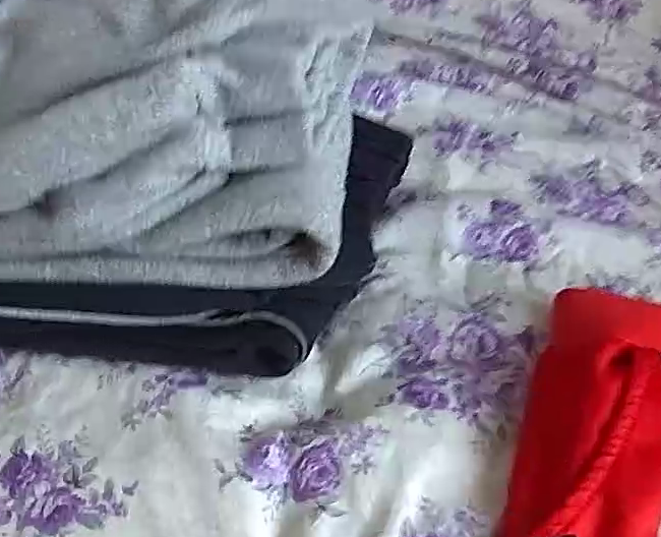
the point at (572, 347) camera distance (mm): 241
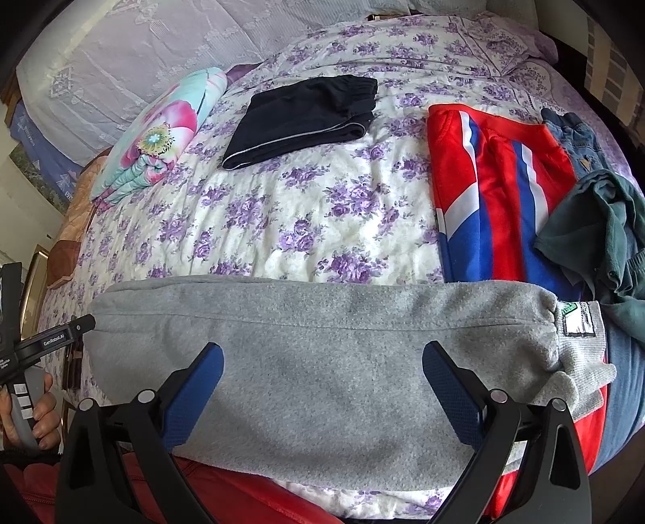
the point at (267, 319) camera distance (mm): 229
